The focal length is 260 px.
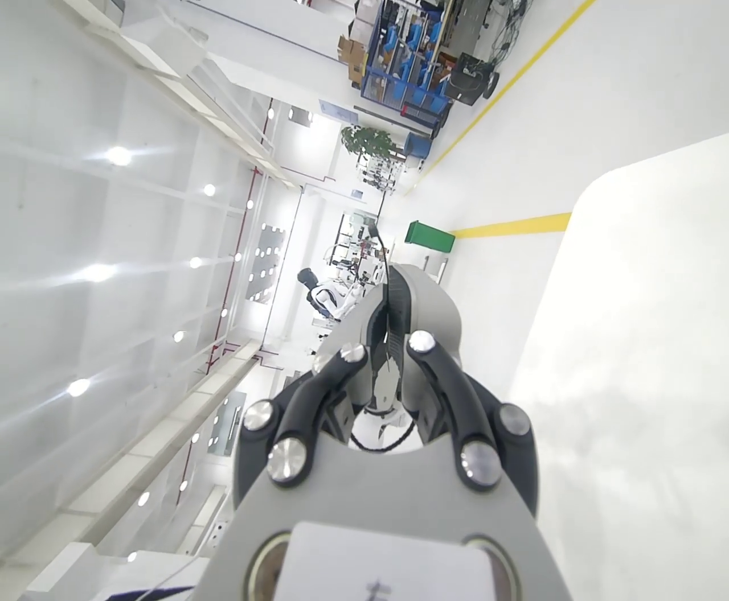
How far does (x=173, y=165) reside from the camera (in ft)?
15.261

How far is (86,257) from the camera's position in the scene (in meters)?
3.557

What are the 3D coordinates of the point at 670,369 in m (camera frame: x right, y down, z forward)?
(0.274, 0.085, 0.245)

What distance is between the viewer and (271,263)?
736.7 cm

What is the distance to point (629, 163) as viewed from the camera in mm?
1085

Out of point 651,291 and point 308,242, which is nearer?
point 651,291

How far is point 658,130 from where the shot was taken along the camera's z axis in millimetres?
1008

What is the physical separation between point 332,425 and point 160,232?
6.206 meters

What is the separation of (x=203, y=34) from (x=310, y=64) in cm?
156.6

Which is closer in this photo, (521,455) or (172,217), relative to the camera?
(521,455)

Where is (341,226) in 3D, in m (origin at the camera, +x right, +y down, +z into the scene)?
(-1.270, -1.540, 7.186)

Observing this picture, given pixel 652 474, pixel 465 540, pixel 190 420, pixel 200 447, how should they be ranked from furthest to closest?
1. pixel 200 447
2. pixel 190 420
3. pixel 652 474
4. pixel 465 540

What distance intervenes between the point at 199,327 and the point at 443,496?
7756 millimetres

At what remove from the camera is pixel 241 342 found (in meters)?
7.488

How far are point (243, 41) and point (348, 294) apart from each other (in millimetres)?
4245

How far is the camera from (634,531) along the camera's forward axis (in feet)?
0.769

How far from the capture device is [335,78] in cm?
403.8

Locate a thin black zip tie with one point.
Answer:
(383, 250)
